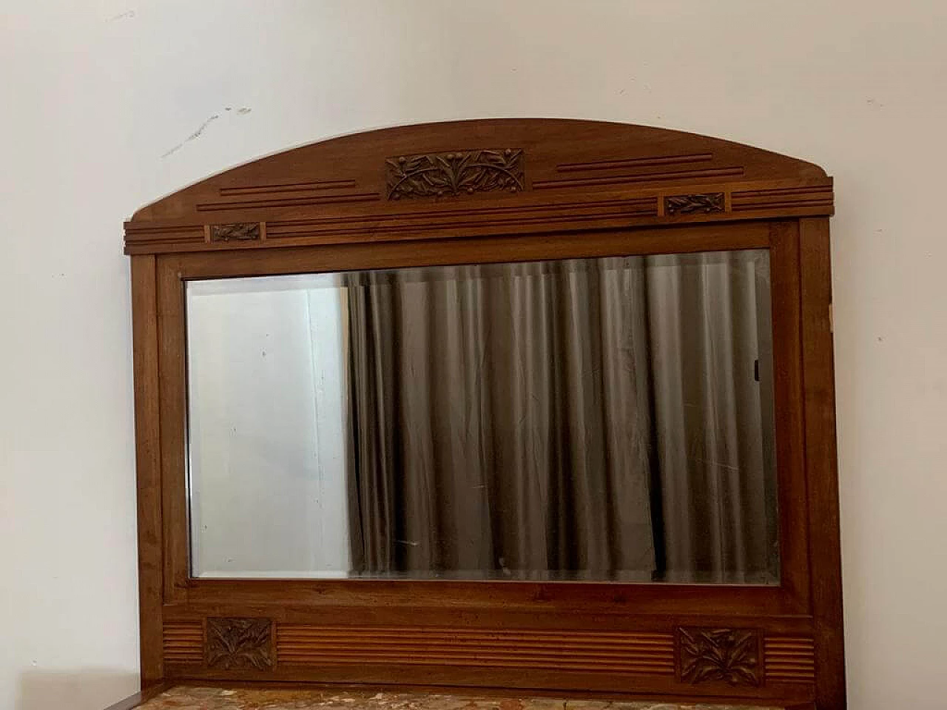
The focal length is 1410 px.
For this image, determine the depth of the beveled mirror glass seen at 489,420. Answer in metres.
2.20
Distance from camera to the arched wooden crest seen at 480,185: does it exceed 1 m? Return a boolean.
true
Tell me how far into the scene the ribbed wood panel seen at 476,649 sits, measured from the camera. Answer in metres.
2.18
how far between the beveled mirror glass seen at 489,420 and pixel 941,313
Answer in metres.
0.70
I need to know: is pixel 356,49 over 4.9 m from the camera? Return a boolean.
false
